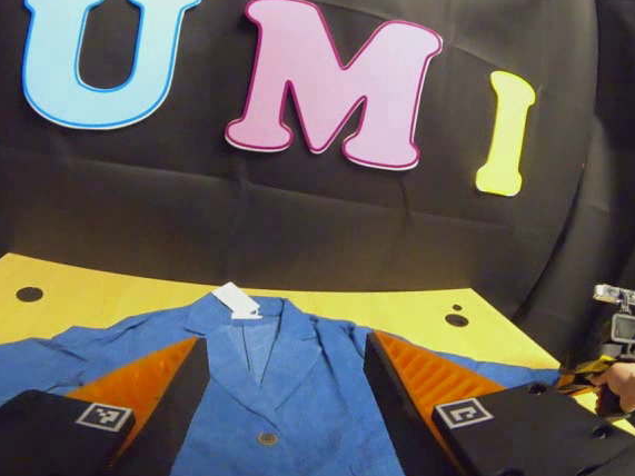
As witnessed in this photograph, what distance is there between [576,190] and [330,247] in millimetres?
734

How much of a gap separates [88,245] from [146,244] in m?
0.124

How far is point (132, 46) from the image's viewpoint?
0.426 metres

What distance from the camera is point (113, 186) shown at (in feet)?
1.764

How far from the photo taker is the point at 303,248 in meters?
0.687

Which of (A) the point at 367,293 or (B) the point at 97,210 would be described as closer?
(B) the point at 97,210

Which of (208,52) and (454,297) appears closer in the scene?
(208,52)

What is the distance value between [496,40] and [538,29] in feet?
0.539

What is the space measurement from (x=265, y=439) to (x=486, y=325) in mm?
548

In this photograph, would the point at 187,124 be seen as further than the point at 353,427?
Yes

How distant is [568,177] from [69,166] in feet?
3.775

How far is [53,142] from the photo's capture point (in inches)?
18.43

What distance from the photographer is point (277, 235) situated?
25.97 inches

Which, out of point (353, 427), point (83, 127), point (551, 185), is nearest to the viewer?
point (353, 427)

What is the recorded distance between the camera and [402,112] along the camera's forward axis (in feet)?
1.916

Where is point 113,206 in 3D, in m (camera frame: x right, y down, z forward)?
(-0.362, -0.055, 0.558)

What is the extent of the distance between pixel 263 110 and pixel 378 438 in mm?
567

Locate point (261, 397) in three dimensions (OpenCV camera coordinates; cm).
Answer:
(-6.6, 24.2, 42.3)

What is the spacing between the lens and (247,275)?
0.695 metres

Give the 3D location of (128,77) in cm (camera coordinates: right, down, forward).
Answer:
(-29.8, -28.3, 45.0)

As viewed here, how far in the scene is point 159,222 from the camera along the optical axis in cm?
59.5

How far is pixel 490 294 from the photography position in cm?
91.0

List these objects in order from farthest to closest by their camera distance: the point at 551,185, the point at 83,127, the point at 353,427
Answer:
the point at 551,185, the point at 83,127, the point at 353,427
